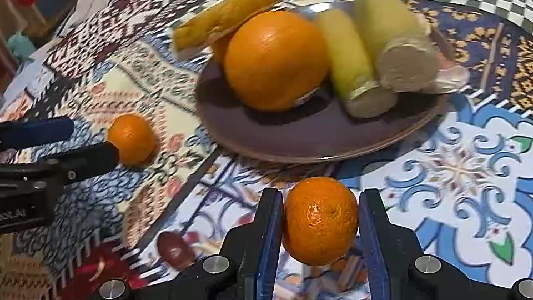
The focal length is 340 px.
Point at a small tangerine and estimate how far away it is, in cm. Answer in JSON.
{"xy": [319, 220], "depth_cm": 11.6}
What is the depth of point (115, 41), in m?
0.323
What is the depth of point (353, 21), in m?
0.257
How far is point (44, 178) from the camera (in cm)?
13.1
